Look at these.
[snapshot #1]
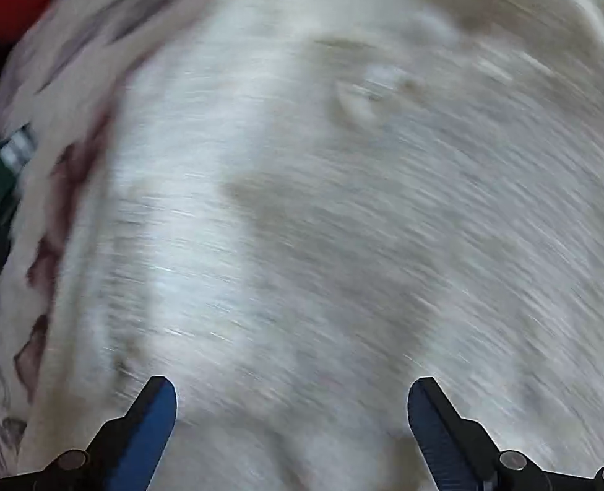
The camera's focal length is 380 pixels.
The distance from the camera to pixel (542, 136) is 5.6 in.
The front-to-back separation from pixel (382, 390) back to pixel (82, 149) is 6.0 in.
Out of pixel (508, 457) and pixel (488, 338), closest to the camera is pixel (508, 457).
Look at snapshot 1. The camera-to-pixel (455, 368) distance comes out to 5.5 in.
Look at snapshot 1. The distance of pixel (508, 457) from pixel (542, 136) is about 5.3 in.
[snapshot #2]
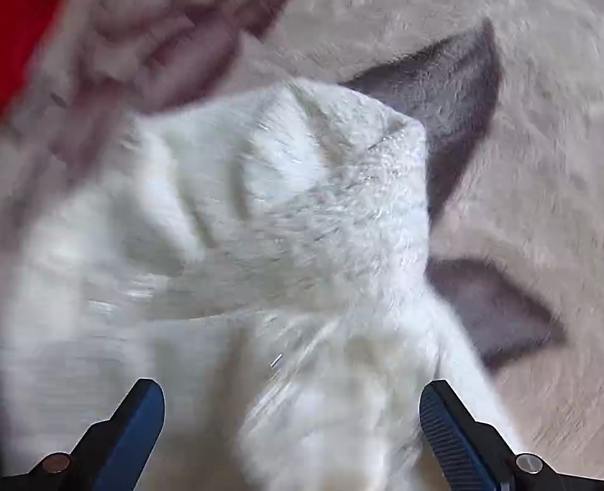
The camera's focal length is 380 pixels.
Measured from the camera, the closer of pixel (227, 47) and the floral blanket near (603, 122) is the floral blanket near (603, 122).
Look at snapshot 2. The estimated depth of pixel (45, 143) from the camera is 17.7 in.
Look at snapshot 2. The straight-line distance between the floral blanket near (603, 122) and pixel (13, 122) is 33.0 in.
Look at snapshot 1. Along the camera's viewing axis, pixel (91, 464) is 2.6 in out.
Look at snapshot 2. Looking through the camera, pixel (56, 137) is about 16.9 in away.
